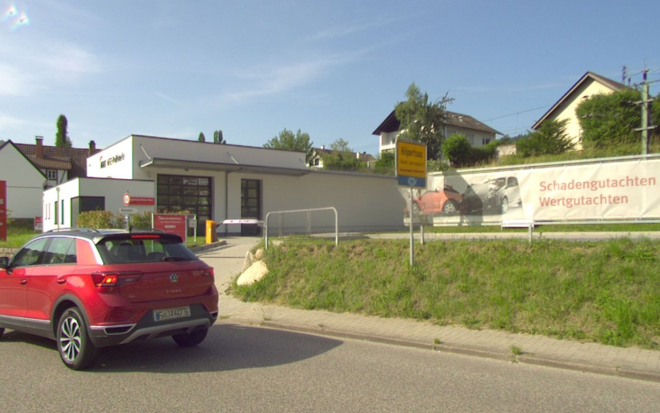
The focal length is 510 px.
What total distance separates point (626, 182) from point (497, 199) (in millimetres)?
1921

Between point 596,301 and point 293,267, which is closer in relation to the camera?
point 596,301

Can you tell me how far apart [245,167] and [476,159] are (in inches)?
1299

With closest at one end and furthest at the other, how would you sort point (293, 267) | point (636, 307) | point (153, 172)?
point (636, 307)
point (293, 267)
point (153, 172)

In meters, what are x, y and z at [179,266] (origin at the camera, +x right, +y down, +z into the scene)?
(-1.55, 0.60, 5.13)

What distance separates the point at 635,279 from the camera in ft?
23.3

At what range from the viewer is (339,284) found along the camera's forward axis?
9.51 m

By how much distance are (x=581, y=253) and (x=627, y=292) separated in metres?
1.02

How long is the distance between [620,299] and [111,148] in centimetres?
3389

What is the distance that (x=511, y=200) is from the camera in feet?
29.3

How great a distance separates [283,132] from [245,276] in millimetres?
72366

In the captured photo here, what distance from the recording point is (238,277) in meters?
5.60

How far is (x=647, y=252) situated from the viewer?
7378mm

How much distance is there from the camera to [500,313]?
24.3ft

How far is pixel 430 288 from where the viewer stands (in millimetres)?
8546

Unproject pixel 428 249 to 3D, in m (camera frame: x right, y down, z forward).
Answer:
(1.82, 0.78, 9.51)

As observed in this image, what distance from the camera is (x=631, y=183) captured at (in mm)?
7926

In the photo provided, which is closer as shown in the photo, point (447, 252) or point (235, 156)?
point (447, 252)

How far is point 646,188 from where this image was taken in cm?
785

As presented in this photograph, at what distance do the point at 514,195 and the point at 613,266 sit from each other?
192 centimetres

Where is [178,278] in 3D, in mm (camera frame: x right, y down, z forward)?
(-1530, 702, 5012)

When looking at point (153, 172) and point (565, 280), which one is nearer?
point (565, 280)

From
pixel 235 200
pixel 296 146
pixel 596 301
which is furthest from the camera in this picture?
pixel 296 146
